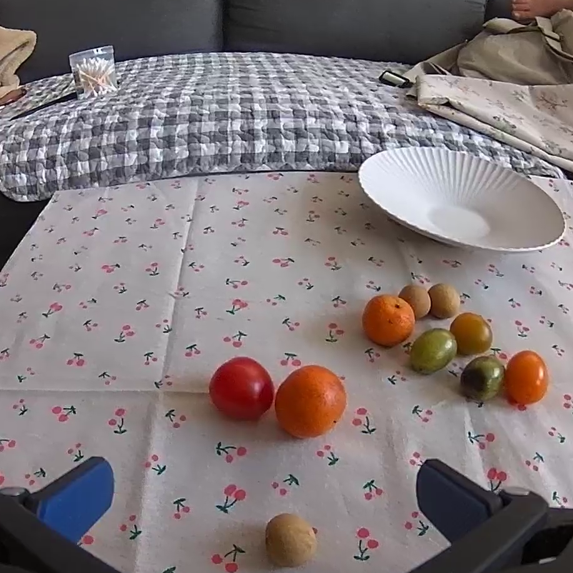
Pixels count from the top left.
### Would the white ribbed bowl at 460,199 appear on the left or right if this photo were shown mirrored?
left

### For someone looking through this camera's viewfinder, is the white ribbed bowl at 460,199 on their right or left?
right

